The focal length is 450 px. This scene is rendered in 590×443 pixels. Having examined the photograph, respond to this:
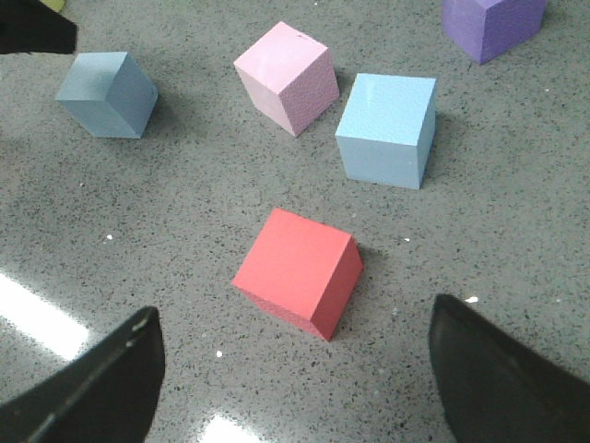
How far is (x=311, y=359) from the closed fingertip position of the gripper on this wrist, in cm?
21.9

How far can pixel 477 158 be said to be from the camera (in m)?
0.36

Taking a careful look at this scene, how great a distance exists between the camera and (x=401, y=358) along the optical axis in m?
0.31

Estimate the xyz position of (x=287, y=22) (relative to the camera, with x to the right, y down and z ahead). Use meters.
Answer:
(-0.005, -0.205, 0.497)

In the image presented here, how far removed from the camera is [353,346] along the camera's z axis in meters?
0.32

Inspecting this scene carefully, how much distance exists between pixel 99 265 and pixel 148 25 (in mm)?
313

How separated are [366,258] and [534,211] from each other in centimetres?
12.5

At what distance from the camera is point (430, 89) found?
0.33 m

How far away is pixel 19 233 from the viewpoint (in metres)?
0.45

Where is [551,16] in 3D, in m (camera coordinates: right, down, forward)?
(0.232, -0.174, 0.409)

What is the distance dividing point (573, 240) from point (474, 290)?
0.249 ft

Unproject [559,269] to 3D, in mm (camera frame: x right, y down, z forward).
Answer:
(180, 40, 309)

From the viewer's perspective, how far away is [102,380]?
0.274 feet

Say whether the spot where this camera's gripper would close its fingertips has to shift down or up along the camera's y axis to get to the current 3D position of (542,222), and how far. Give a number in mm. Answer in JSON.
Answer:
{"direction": "up", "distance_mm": 23}

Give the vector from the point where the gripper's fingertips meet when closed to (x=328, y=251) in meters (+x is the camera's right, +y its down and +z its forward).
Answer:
(0.021, -0.006, 0.177)

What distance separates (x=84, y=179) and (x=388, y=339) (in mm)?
339

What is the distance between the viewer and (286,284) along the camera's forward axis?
290 millimetres

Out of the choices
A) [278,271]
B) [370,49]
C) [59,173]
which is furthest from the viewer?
[59,173]

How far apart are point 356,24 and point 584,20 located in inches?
7.98

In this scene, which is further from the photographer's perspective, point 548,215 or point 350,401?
point 548,215

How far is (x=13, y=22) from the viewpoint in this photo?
0.32m

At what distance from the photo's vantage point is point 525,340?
29.4 cm

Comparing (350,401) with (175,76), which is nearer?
(350,401)

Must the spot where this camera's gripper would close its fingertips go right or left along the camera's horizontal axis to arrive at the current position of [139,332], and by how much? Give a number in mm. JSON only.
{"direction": "left", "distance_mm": 37}

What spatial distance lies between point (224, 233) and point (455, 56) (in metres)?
0.26

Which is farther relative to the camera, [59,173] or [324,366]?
[59,173]

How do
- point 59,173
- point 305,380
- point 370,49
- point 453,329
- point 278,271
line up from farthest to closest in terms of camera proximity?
point 59,173 → point 370,49 → point 305,380 → point 278,271 → point 453,329
